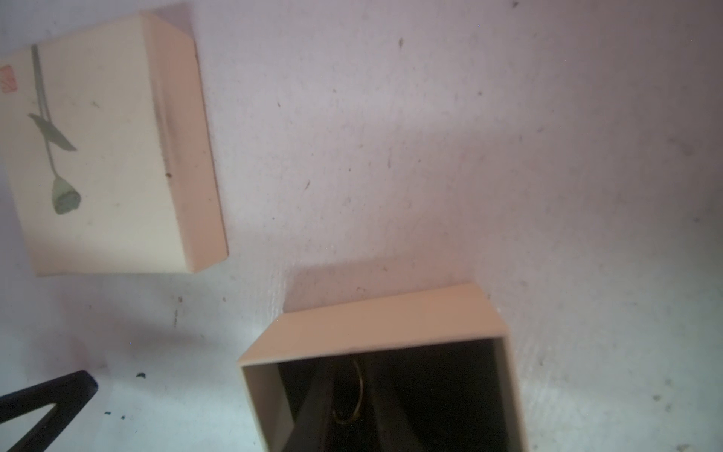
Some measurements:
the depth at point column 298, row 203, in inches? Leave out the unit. 4.2
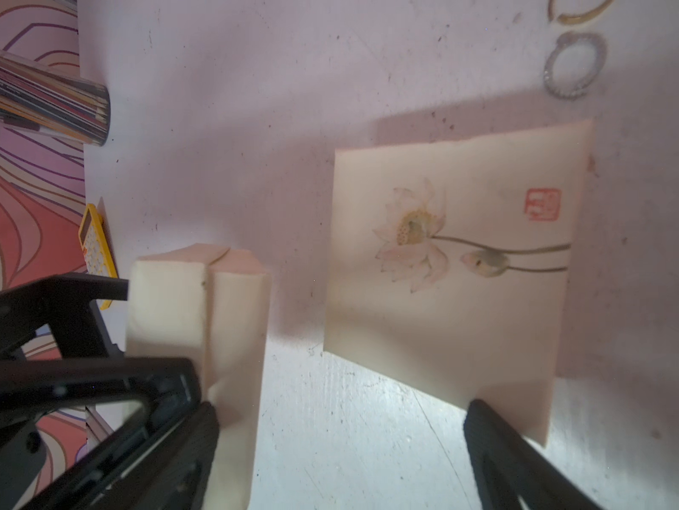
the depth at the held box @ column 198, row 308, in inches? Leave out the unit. 3.9
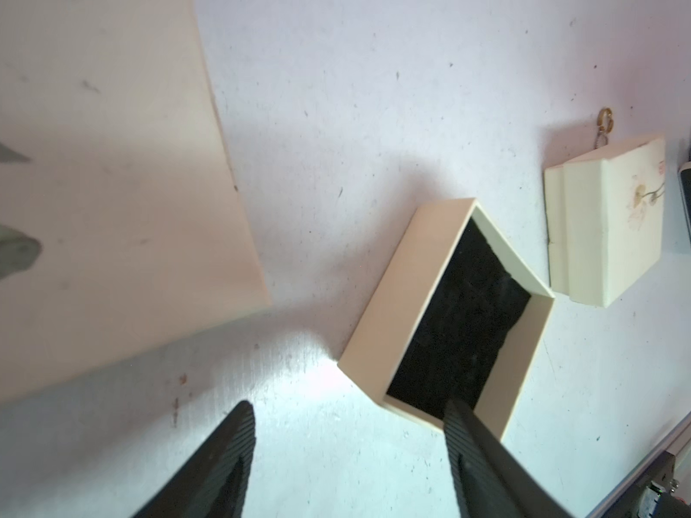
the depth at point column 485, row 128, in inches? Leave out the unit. 6.3
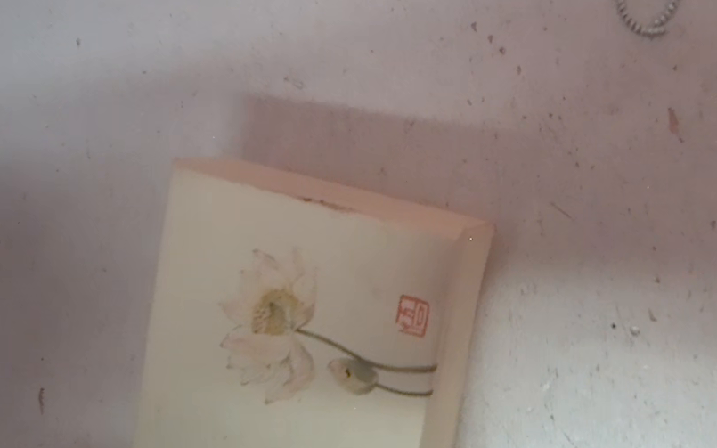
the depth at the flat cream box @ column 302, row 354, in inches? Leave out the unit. 6.8
